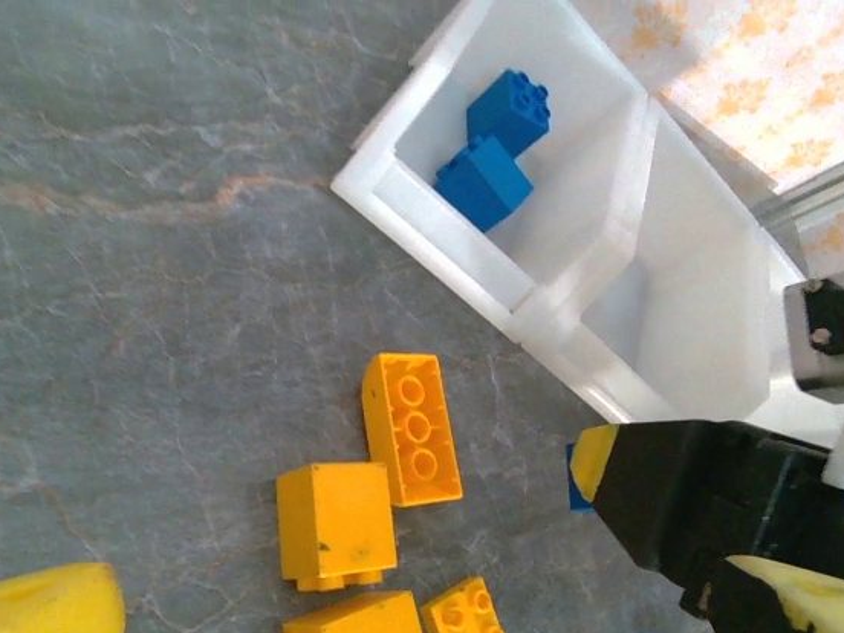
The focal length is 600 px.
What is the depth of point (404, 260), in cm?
31.2
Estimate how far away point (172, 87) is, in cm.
26.2
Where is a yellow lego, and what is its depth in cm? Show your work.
Location: (405, 413)
Opposite edges: (395, 354), (422, 503)
Span in pixels = √((422 - 395)² + (503 - 354)²) = 151 px
Actual span ≈ 6.4 cm
Depth = focal length × actual span / span in pixels = 600 × 6.4 / 151 = 25.4 cm
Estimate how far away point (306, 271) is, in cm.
27.4
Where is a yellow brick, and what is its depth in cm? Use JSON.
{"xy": [464, 627], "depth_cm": 24.9}
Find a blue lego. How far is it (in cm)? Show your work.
Location: (511, 113)
Opposite edges: (486, 92), (536, 141)
Span in pixels = √((536 - 486)² + (141 - 92)²) = 70 px
Actual span ≈ 4.2 cm
Depth = focal length × actual span / span in pixels = 600 × 4.2 / 70 = 36.0 cm
